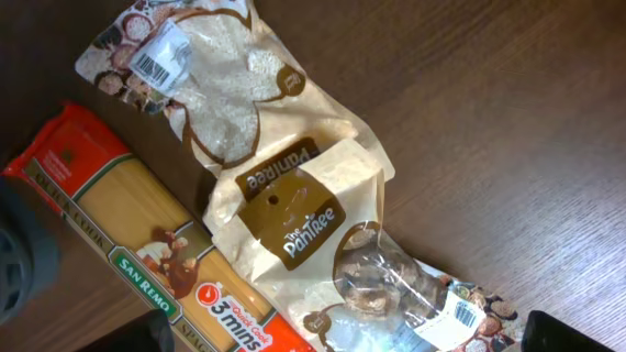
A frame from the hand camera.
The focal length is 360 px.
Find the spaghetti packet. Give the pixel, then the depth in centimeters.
144,253, 29 cm
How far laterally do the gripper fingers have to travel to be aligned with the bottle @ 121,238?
not found
